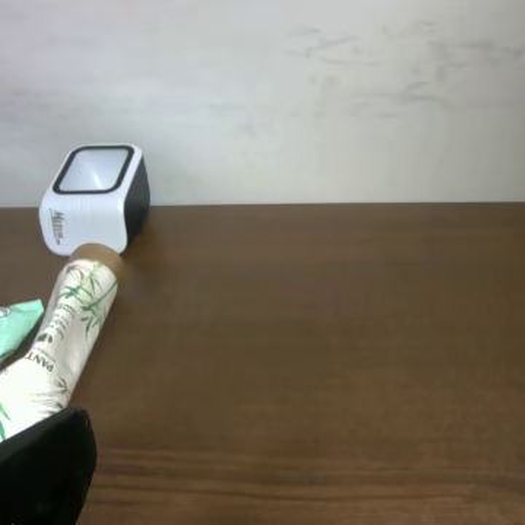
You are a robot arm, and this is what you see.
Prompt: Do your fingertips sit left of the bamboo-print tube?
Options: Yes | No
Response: No

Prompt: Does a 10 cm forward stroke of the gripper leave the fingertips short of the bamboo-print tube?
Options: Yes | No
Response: Yes

